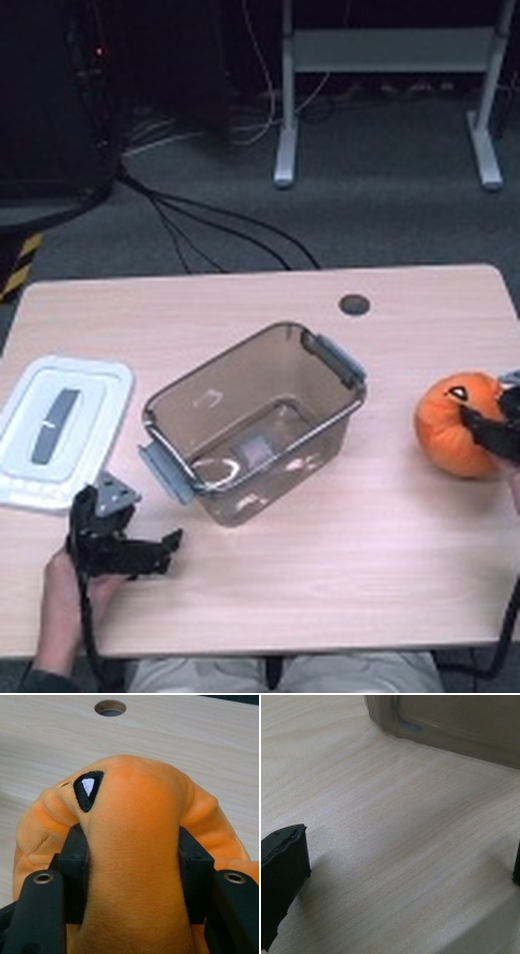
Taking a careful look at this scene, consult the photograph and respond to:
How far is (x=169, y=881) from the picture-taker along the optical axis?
0.077 metres

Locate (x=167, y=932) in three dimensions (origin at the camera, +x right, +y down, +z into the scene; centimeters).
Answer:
(1.2, 3.4, 7.4)

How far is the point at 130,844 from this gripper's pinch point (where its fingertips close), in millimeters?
36

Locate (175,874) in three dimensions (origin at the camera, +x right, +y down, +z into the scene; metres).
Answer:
(0.015, 0.016, 0.079)

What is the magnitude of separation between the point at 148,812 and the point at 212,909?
0.119 ft

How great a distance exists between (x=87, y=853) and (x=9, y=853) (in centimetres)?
16.8

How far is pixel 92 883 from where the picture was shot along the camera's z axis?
0.246ft

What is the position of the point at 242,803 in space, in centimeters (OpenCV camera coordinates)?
(12.2, -2.3, 26.9)

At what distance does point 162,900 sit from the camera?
0.246ft

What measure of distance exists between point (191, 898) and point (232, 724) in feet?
1.148

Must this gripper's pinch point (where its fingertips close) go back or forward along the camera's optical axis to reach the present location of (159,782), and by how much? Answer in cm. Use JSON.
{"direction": "back", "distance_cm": 2.2}

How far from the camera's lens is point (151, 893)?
2.93 inches

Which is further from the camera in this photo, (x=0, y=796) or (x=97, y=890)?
(x=0, y=796)

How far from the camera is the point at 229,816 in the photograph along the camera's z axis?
25.7cm

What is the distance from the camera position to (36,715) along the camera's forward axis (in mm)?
340

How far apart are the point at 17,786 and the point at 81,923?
22.9cm

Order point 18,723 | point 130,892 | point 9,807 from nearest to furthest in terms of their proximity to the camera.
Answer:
point 130,892 → point 9,807 → point 18,723

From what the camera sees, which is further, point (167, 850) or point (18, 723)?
point (18, 723)

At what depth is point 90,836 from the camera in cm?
8.1

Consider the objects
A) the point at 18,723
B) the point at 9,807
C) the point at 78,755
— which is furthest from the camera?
the point at 18,723

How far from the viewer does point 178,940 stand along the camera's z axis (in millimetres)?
75

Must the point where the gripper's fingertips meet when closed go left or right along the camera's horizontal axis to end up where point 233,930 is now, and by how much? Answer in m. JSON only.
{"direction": "right", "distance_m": 0.027}

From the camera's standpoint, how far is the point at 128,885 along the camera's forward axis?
2.90 inches

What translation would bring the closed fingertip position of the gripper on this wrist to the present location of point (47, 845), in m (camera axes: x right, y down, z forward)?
(-0.034, 0.003, -0.009)

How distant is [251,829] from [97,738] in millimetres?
217

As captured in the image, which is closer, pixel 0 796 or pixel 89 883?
pixel 89 883
